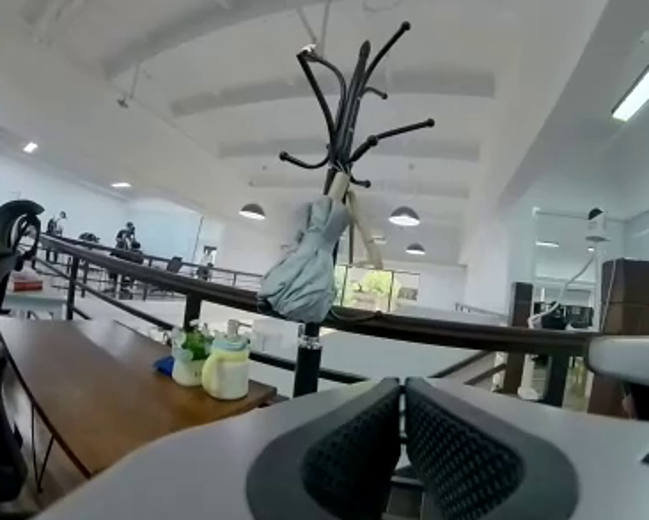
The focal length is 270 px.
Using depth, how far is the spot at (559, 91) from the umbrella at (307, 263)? 1.50 meters
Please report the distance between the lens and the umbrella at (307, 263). 0.45 meters
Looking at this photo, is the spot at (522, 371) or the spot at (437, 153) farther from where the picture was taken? the spot at (437, 153)
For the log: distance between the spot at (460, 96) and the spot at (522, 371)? 3.15 meters
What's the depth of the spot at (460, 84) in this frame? 2.51 meters
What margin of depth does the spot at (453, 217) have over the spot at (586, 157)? 2.89 meters
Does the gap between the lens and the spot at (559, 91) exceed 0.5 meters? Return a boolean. true
